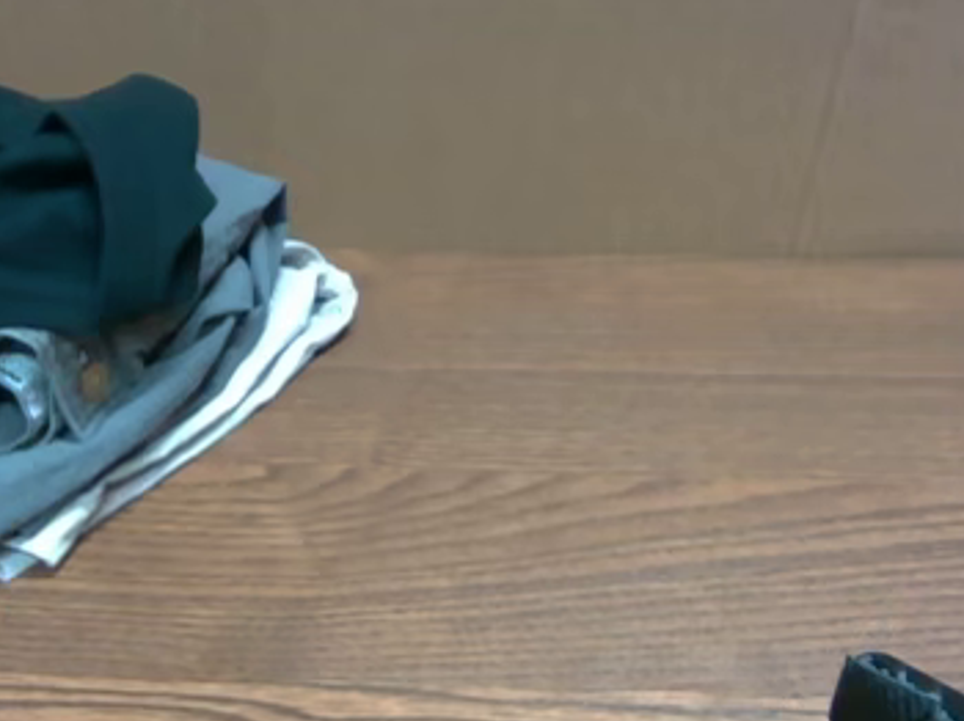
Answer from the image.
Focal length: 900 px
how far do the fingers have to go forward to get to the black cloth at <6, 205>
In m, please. That'd be 0.256 m.
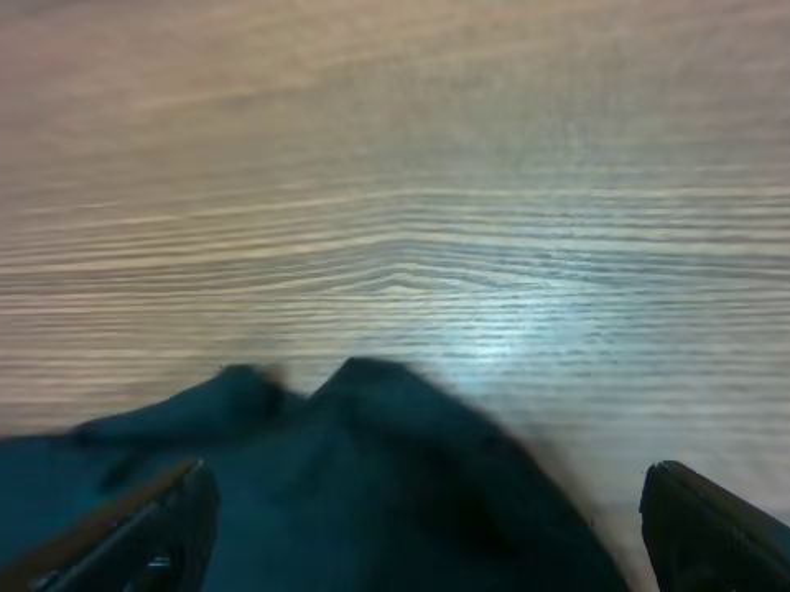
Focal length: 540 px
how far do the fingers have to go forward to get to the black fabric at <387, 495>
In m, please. That'd be 0.075 m.
